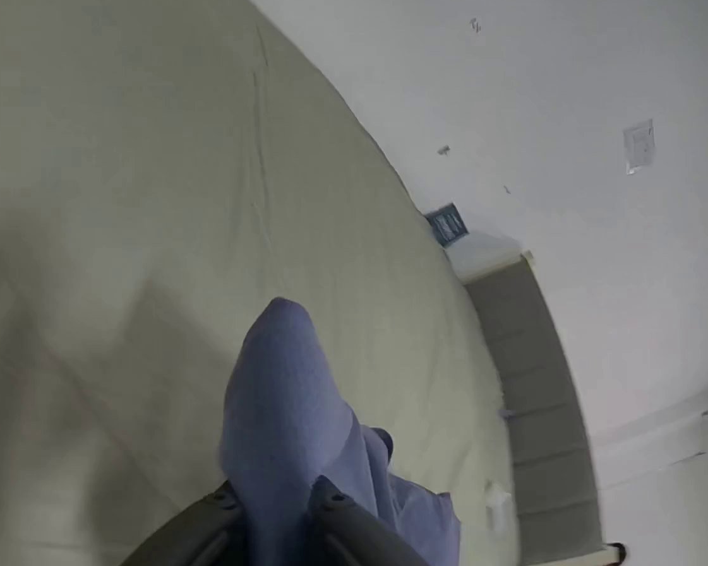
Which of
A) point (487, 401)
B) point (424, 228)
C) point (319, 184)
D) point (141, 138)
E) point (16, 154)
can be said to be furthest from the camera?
point (424, 228)

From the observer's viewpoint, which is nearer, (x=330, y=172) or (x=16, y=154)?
(x=16, y=154)

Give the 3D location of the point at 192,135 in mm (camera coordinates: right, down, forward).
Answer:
(-141, -141, 291)

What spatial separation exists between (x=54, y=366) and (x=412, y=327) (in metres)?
0.565

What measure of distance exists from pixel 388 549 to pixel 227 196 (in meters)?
0.300

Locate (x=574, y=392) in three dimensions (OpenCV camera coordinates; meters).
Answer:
(0.753, 0.330, 1.034)

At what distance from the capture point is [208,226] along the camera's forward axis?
26.4 centimetres

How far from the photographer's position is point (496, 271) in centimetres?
149.4

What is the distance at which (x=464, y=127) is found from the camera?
3.616 feet

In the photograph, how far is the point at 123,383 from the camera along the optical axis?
15.6 centimetres

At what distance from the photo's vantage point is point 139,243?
0.199 m

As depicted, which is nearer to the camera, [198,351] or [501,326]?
[198,351]

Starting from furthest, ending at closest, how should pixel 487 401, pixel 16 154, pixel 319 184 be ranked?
pixel 487 401 > pixel 319 184 > pixel 16 154

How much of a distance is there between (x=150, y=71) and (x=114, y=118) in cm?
9.7

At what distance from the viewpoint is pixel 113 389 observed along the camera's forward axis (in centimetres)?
14.9

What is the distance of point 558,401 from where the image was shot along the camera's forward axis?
1.044m

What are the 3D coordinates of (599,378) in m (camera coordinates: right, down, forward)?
(1.607, 0.540, 1.934)

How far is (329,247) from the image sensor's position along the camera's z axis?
17.77 inches

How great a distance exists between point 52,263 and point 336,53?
3.308ft

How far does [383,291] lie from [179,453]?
1.407ft

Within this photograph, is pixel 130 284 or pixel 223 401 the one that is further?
pixel 223 401

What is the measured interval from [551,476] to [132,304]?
119.1 centimetres

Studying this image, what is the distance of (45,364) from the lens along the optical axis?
0.121 m
